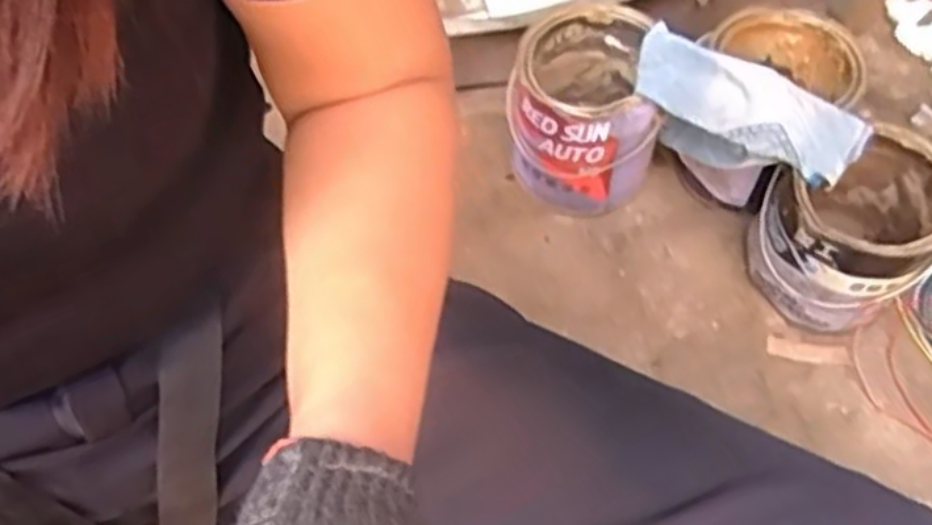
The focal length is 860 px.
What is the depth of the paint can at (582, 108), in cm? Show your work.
Endpoints: (582, 2), (582, 214)
True size ≈ 23.4 cm
Size in the image = 214 - 2 = 212 px
Distance = focal length * true size / size in the image = 860 * 23.4 / 212 = 94.9 cm
